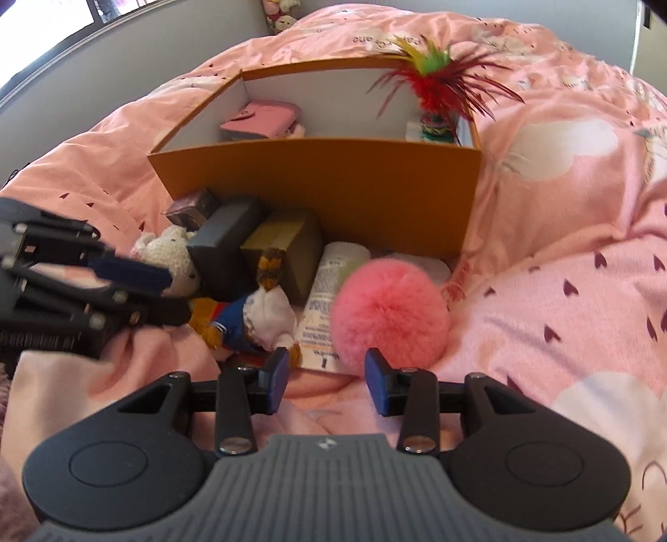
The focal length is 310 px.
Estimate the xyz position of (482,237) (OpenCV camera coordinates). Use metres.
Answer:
(0.144, -0.040, 0.267)

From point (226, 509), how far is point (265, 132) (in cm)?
37.8

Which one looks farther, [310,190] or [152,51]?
[152,51]

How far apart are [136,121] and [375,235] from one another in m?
0.437

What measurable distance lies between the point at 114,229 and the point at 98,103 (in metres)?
1.430

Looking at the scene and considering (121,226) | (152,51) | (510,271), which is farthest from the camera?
(152,51)

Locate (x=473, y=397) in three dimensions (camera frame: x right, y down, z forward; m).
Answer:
(0.039, 0.031, 0.073)

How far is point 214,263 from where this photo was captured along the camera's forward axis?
227 mm

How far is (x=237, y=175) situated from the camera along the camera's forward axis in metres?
0.253

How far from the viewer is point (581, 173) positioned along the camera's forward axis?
190mm

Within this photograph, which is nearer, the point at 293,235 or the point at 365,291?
the point at 365,291

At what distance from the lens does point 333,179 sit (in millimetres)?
233

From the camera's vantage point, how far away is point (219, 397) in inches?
2.99

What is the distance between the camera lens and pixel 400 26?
60.2cm

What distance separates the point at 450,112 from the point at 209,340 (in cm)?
32.3

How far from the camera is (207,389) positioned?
85 millimetres

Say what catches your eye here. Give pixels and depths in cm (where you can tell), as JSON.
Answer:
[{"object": "brown box", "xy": [288, 246], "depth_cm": 23.2}, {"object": "pink pompom", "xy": [392, 309], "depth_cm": 17.7}, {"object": "pink wallet", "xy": [263, 119], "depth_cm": 36.5}, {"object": "grey case", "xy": [221, 246], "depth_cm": 22.6}, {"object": "pink quilt", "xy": [563, 259], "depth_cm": 17.8}, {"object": "tube", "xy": [329, 292]}]

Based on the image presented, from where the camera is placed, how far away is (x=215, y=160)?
244 mm
